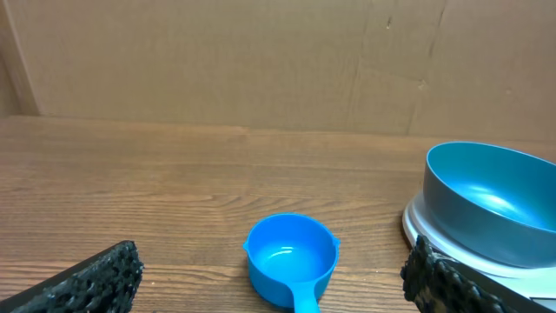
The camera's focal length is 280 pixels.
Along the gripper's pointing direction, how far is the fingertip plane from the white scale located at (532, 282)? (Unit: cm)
approximately 12.5 cm

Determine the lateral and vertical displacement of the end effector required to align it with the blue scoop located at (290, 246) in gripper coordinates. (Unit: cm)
1.3 cm to the right, 15.4 cm down

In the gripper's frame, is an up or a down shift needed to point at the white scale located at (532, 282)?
down

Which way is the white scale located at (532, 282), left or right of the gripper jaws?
right

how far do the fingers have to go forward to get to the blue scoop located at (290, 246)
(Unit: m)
approximately 0.167 m

